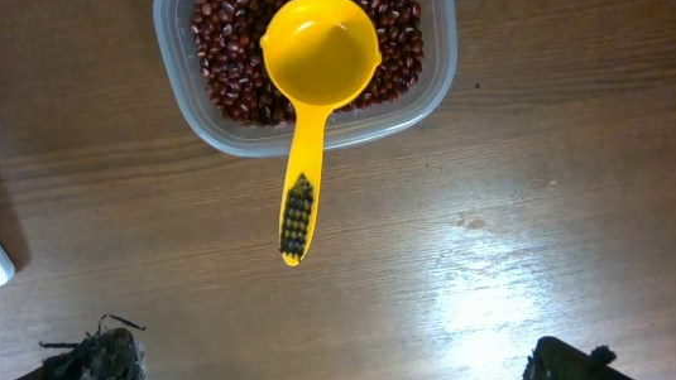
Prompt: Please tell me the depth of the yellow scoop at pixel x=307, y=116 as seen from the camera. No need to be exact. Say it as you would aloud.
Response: two hundred thirty-four millimetres

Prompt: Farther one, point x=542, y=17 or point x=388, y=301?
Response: point x=388, y=301

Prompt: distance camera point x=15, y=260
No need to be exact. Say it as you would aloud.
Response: three hundred thirty-four millimetres

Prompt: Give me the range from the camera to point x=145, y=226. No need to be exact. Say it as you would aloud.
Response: three hundred thirty millimetres

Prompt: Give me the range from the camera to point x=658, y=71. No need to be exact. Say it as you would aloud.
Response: three hundred twelve millimetres

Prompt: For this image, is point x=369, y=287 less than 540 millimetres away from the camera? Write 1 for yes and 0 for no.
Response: 1

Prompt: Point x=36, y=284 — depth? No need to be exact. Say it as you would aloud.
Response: three hundred forty-one millimetres

